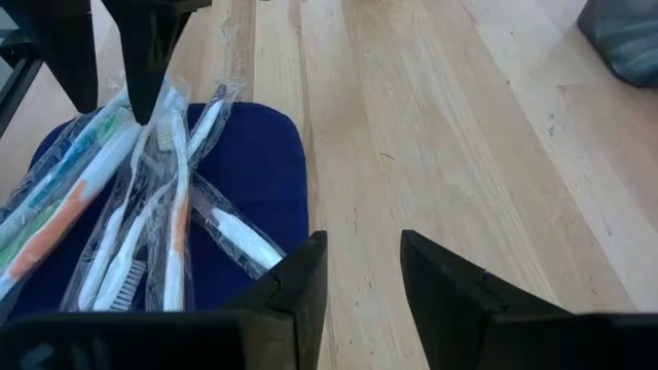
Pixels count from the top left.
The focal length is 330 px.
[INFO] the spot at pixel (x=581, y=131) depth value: 28.1 centimeters.
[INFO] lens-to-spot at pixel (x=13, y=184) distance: 22.4 centimeters.
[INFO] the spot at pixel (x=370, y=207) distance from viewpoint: 23.0 centimeters.
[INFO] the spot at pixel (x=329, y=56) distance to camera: 31.6 centimeters.
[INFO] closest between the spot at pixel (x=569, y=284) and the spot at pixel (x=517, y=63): The spot at pixel (x=569, y=284).
